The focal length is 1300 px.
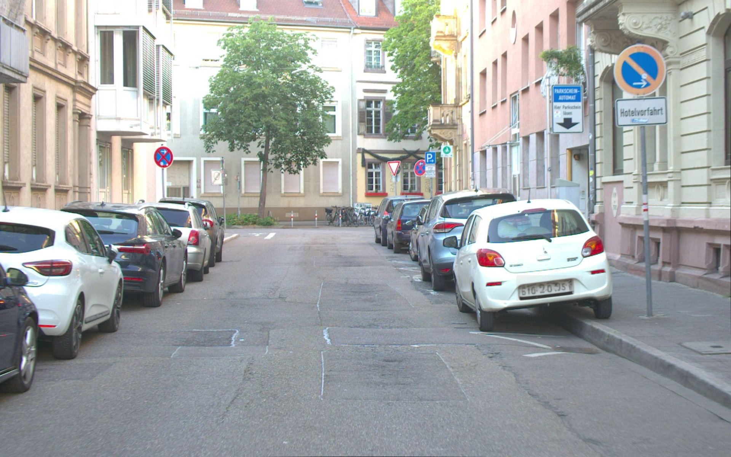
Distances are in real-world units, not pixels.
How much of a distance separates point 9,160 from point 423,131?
53.8 meters

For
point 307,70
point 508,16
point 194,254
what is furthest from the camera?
point 307,70

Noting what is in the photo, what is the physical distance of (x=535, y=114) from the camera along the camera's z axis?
36175 millimetres

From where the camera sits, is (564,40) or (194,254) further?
(564,40)

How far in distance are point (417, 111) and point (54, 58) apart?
1957 inches

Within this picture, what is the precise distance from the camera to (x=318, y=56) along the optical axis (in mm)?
70776

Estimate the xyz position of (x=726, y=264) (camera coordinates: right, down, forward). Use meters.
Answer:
(5.28, 0.59, 18.97)

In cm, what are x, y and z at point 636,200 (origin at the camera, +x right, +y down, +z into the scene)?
(519, -45, 2476)

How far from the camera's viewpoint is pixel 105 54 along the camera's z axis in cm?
3570

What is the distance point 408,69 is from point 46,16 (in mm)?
49973

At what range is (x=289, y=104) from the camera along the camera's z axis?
78.8m

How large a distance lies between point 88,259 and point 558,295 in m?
5.41

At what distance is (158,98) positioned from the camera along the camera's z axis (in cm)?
3784

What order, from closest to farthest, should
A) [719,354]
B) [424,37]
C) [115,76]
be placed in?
[719,354] → [115,76] → [424,37]

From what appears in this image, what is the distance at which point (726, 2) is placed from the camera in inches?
735

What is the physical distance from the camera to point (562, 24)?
3183cm

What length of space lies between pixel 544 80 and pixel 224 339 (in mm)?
21353

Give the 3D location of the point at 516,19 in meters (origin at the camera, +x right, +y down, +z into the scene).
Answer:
(4.67, -6.18, 39.77)

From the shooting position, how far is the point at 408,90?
78952 millimetres

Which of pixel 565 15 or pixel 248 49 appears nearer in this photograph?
pixel 565 15

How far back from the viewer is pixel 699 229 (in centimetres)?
1976

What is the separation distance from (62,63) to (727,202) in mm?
16522

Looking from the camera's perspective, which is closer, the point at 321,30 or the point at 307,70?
the point at 307,70
